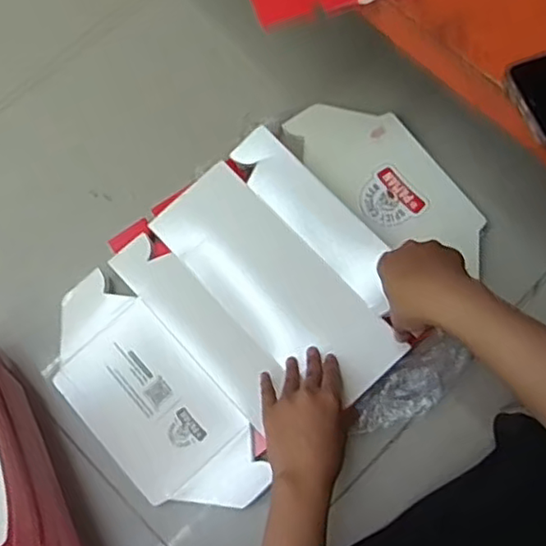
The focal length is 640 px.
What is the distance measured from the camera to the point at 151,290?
68.0 centimetres

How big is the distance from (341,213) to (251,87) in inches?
8.38

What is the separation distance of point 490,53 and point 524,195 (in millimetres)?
191

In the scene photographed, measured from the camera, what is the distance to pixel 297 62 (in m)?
0.79

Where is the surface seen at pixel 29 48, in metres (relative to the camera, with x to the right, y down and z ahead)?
(-0.323, -0.296, 0.869)

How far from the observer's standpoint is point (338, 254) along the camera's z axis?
675 mm

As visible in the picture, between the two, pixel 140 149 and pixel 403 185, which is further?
pixel 140 149

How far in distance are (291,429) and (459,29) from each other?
37.6cm

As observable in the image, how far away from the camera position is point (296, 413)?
0.55 m

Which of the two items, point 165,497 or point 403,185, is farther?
point 403,185

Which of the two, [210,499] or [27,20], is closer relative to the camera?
[210,499]

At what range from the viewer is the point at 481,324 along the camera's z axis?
18.69 inches

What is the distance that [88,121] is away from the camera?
2.728ft

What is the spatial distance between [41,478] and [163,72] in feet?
1.70

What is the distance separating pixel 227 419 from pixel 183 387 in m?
0.06

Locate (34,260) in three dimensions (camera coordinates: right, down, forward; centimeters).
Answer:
(-26.8, -1.4, 72.8)

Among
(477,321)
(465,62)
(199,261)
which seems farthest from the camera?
(199,261)

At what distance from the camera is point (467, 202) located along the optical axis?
2.290 ft

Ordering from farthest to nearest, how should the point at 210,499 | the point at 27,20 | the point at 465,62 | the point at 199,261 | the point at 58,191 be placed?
the point at 27,20 → the point at 58,191 → the point at 199,261 → the point at 210,499 → the point at 465,62

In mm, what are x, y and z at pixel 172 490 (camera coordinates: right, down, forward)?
(-99, 213, 618)

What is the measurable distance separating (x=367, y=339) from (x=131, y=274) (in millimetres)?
258

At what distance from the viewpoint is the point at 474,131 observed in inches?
27.69

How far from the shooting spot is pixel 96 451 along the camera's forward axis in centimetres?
64.2
